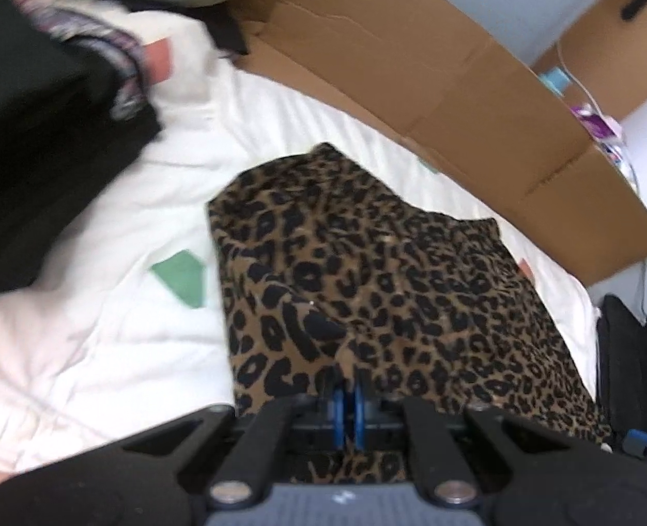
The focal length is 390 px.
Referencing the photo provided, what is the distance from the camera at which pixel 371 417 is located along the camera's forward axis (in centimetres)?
9.5

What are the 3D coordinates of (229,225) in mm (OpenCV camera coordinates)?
(-78, -32, 311)

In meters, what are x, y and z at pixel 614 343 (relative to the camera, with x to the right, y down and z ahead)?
(0.488, 0.129, 0.500)

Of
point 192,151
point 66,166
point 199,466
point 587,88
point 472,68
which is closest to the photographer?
point 199,466

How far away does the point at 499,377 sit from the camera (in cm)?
36.8

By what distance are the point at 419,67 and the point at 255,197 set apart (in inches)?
12.78

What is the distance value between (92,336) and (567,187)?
1.962 ft

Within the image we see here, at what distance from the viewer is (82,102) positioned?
0.23 metres

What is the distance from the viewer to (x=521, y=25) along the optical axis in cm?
40.6

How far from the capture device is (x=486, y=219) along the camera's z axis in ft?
1.58

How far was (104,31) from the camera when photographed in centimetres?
24.0

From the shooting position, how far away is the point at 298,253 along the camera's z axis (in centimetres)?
32.8

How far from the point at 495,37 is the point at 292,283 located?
43.5 centimetres

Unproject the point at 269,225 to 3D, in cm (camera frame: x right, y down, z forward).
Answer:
(-4.6, -3.3, 32.8)

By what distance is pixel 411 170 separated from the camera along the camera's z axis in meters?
0.48

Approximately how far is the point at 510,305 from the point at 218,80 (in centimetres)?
41.7

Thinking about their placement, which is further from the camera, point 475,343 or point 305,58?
point 305,58

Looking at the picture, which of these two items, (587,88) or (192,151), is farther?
(587,88)

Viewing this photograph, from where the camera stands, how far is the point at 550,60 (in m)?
0.55

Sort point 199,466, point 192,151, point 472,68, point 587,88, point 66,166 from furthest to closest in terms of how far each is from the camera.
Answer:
point 587,88, point 472,68, point 192,151, point 66,166, point 199,466

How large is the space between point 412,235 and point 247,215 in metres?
0.17

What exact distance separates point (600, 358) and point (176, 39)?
0.73 m

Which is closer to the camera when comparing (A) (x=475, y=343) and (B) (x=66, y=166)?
(B) (x=66, y=166)
